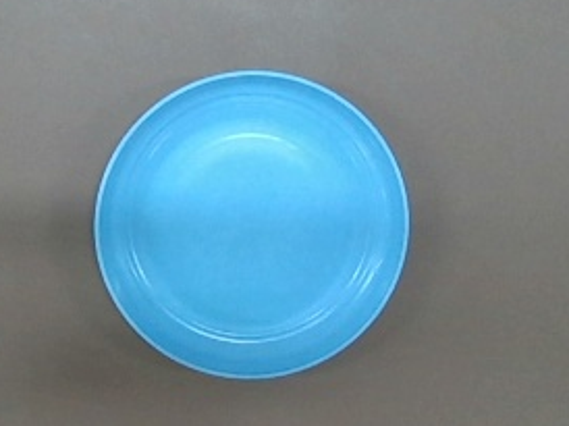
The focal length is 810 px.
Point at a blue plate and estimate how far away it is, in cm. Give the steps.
Location: (250, 202)
Edges: (141, 335), (361, 114)
Size in the image = √((361 − 141)² + (335 − 114)²) = 312 px
Real size ≈ 19.6 cm
Depth = focal length × real size ÷ size in the image = 810 × 19.6 ÷ 312 = 50.9 cm
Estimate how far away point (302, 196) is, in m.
0.519
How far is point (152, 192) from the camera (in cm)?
51.7
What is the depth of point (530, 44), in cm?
50.6
